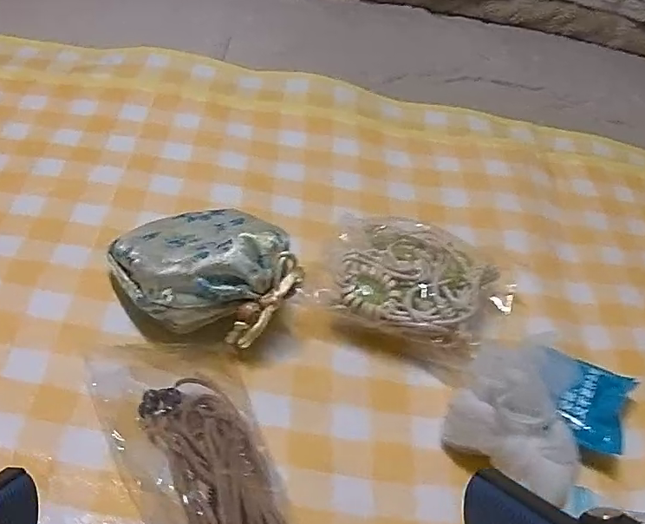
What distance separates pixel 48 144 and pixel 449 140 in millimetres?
300

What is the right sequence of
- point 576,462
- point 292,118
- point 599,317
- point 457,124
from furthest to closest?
point 457,124 > point 292,118 > point 599,317 > point 576,462

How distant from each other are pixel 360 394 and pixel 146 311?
0.361 ft

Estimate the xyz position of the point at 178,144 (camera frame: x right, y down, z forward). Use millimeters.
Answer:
(-97, -81, 431)

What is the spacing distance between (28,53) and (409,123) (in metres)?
0.325

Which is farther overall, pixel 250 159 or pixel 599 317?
pixel 250 159

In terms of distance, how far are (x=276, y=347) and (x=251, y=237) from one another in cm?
5.9

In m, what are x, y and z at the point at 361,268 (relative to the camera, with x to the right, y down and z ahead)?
(0.020, 0.003, 0.335)

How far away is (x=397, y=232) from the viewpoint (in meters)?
0.359

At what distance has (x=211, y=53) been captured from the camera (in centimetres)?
54.8

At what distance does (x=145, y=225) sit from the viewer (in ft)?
1.110

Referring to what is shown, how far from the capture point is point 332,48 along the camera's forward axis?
0.609 m

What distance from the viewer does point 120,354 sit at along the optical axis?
29.0 centimetres

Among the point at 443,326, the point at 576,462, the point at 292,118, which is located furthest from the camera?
the point at 292,118

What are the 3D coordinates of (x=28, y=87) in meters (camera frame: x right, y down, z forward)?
(-0.222, -0.140, 0.451)

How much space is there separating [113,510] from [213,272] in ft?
0.370

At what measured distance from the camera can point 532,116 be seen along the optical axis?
0.565 metres

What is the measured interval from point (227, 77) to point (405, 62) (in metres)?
0.194

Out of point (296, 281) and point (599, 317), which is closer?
point (296, 281)

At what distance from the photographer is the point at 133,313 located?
1.024ft

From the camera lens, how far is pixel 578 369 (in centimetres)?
32.7

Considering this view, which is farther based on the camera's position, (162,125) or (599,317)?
(162,125)

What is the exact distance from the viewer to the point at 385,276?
33.2 centimetres
